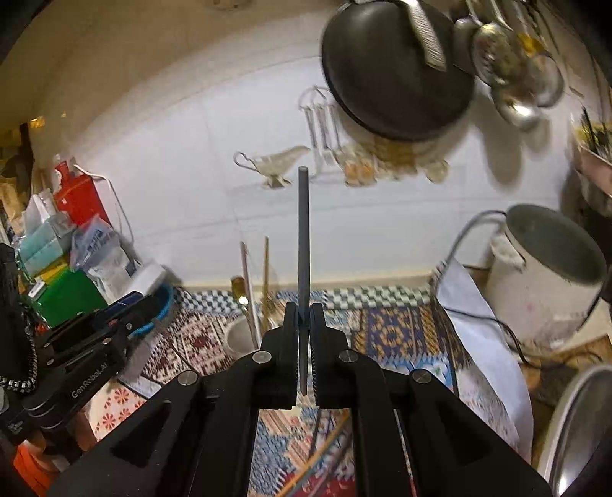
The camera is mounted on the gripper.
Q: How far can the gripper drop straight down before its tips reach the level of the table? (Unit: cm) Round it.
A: The tips are 27 centimetres up.
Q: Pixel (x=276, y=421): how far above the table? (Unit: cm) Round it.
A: It's 0 centimetres up.
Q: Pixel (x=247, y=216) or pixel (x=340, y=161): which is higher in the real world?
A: Pixel (x=340, y=161) is higher.
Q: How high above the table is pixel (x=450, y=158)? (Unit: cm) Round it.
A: It's 28 centimetres up.
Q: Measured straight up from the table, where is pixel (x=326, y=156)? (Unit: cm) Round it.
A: Its height is 29 centimetres.
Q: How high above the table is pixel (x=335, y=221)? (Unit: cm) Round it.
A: It's 17 centimetres up.
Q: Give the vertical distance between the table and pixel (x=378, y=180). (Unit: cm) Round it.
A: Its height is 24 centimetres.
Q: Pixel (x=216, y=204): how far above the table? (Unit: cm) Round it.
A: It's 24 centimetres up.
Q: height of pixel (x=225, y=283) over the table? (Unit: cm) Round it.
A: It's 4 centimetres up.
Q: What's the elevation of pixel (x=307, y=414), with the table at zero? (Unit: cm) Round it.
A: Its height is 0 centimetres.
